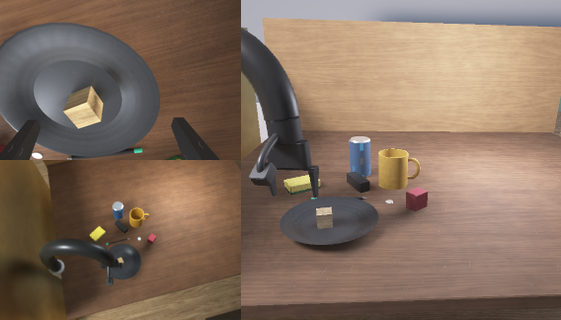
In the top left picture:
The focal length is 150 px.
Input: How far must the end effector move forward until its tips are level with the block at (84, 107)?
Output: Around 2.5 in.
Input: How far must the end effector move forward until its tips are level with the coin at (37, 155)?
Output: Around 4.2 in.
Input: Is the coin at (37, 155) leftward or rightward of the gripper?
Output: Left.
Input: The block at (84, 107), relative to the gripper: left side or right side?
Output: Left.
